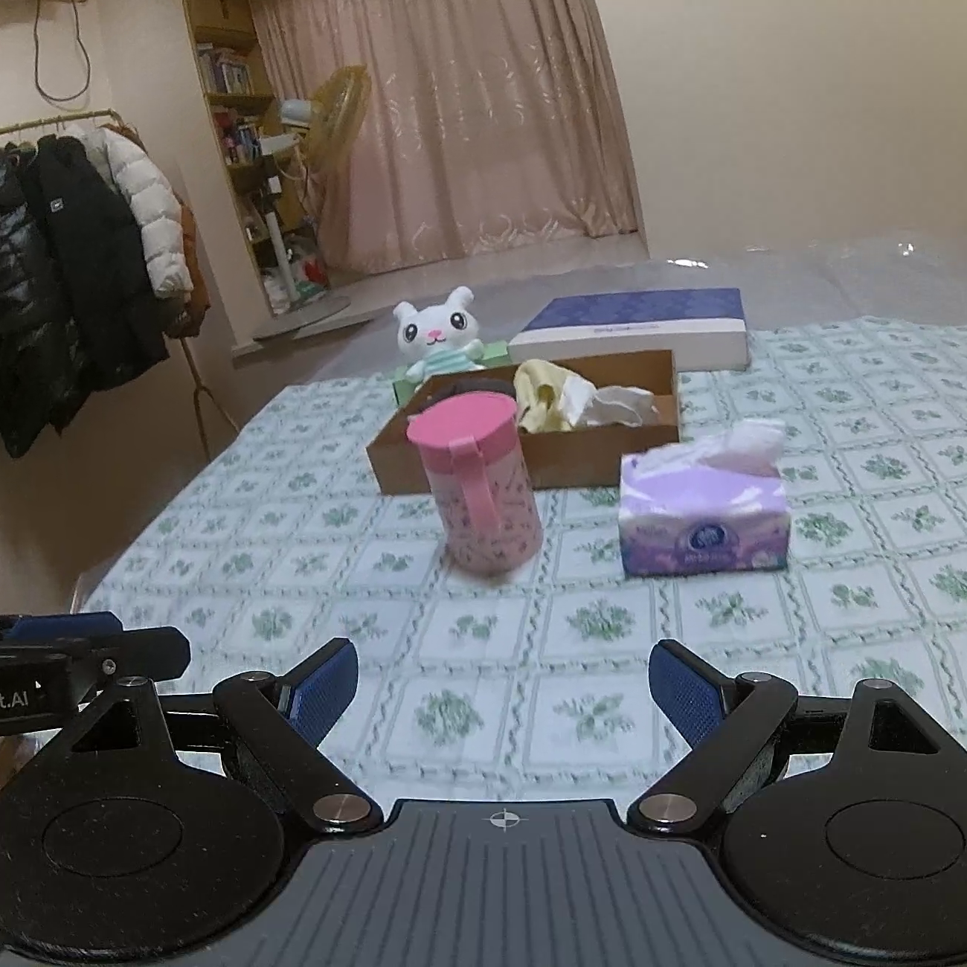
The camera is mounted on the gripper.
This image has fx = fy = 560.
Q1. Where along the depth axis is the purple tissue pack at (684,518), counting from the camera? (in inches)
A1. 15.8

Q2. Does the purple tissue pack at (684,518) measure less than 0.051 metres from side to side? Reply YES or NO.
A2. NO.

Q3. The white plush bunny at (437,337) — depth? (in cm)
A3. 79.1

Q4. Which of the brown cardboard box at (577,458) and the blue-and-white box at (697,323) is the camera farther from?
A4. blue-and-white box

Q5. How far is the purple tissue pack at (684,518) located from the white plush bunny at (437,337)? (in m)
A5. 0.525

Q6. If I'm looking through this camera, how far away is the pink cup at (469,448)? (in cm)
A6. 42.0

